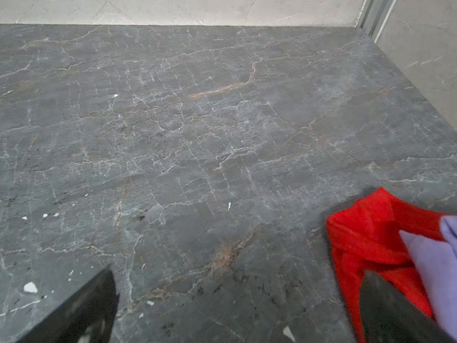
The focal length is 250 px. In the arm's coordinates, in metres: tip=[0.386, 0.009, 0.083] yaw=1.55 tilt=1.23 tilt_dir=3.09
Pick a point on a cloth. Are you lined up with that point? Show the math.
Cloth: at (368, 246)
Spot straight below the gripper: (228, 322)
Offset right in the picture ≈ 0.092 m
Offset up in the picture ≈ 0.036 m
Picture right, in the arm's axes = (cos(yaw), sin(yaw)) = (cos(1.55), sin(1.55)) = (0.021, 1.000)
Picture up, in the arm's axes = (-sin(yaw), cos(yaw)) = (-1.000, 0.021)
Move = offset right × picture right + offset up × picture up = 0.092 × (0.021, 1.000) + 0.036 × (-1.000, 0.021) = (-0.034, 0.093) m
Target = tip + move = (0.386, 0.009) + (-0.034, 0.093) = (0.352, 0.102) m
Length of the move = √((-0.034)² + 0.093²) = 0.099 m
Lined up (within 0.02 m)? 0.099 ≥ 0.02, so no
